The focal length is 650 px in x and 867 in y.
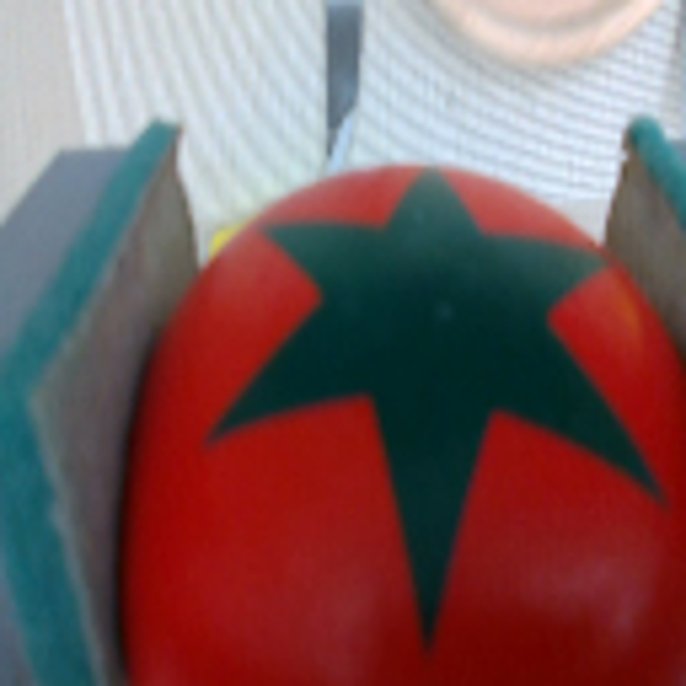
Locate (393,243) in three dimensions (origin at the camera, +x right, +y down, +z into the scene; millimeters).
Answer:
(5, -7, 60)

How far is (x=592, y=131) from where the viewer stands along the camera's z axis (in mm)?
256

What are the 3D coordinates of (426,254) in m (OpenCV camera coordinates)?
(0.008, -0.006, 0.059)

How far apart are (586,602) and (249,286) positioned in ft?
0.11

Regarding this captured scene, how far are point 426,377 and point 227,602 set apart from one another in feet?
0.07

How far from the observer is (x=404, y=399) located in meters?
0.05

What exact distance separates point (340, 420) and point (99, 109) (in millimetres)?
241

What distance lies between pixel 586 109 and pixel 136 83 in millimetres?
174

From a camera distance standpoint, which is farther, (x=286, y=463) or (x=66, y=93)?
(x=66, y=93)

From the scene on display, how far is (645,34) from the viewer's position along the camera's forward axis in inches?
9.41

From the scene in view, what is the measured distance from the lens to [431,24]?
244 mm

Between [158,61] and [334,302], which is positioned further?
[158,61]

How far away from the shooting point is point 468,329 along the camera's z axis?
0.06 meters

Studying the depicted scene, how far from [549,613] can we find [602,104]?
0.24m

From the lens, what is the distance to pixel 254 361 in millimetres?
56

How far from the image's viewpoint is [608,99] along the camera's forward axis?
25.0 cm

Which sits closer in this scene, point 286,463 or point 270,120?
point 286,463

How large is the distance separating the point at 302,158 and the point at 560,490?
22.7cm

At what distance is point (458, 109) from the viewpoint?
0.26m

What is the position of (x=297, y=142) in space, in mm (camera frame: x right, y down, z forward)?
(-18, -62, 262)

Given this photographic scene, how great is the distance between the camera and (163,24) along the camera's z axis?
0.25 meters
